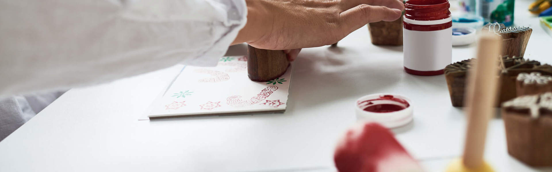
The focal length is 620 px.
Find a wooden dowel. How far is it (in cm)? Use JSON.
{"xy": [481, 98], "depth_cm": 39.6}
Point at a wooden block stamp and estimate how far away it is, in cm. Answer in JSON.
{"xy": [266, 64], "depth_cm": 68.2}
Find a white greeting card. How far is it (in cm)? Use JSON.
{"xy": [220, 91], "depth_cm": 66.7}
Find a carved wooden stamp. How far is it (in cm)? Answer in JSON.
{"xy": [510, 38], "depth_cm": 64.4}
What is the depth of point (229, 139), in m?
0.57
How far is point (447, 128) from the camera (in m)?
0.55
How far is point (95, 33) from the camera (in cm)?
52.0
